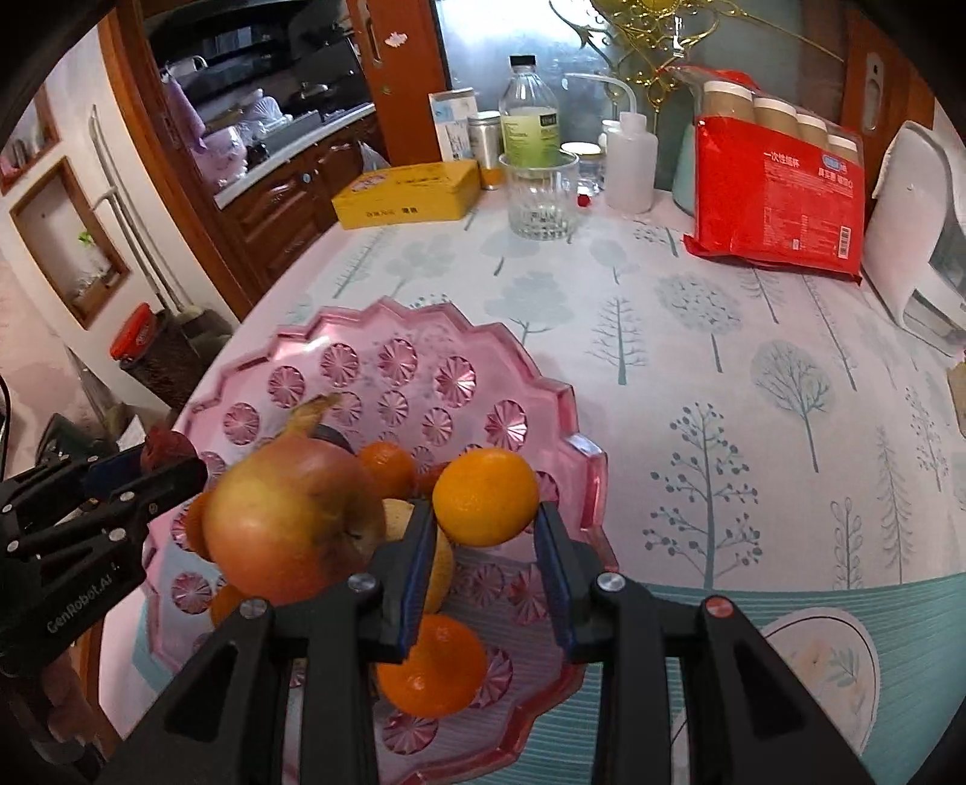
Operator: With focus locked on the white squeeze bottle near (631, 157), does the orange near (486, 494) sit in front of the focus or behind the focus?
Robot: in front of the focus
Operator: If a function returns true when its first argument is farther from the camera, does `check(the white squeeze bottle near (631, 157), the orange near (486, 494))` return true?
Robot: yes
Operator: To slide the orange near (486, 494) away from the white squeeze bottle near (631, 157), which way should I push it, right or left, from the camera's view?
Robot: left
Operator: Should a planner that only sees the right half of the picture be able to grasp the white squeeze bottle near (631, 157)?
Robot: yes
